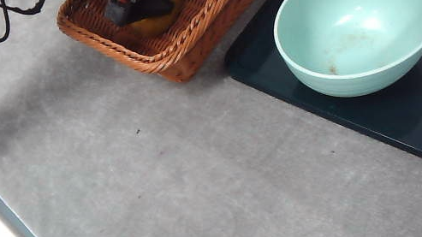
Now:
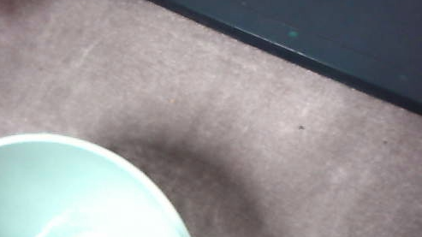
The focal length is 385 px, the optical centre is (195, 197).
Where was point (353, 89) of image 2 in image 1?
[363, 134]
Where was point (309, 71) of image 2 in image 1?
[340, 125]
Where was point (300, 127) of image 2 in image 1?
[332, 151]
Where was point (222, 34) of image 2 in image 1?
[296, 107]
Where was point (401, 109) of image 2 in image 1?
[388, 145]
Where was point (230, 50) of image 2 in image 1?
[300, 114]
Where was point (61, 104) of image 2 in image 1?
[209, 136]
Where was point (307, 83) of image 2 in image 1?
[338, 131]
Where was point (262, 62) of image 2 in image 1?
[315, 120]
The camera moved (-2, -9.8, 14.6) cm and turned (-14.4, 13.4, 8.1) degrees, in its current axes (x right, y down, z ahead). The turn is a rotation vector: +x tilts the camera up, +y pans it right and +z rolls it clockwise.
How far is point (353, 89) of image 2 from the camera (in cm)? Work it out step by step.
In image 1: (363, 134)
Lens distortion: small
Corrected for the turn = (363, 134) rotated by (14.4, -13.4, -8.1) degrees = (256, 19)
Shift in x = 256 - 353 = -97 px
Pixels from centre = 256 - 195 = 61 px
Depth = (focal length * move right - pixels from centre * move ahead) / shift = (385 * (-2) - 61 * 14.6) / (-97) = (-770 - 890.6) / (-97) = -1660.6 / (-97) = 17.1 cm
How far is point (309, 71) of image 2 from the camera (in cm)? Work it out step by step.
In image 1: (340, 125)
Lens distortion: small
Corrected for the turn = (340, 125) rotated by (14.4, -13.4, -8.1) degrees = (233, 10)
Shift in x = 233 - 309 = -76 px
Pixels from centre = 233 - 195 = 38 px
Depth = (focal length * move right - pixels from centre * move ahead) / shift = (385 * (-2) - 38 * 14.6) / (-76) = (-770 - 554.8) / (-76) = -1324.8 / (-76) = 17.4 cm
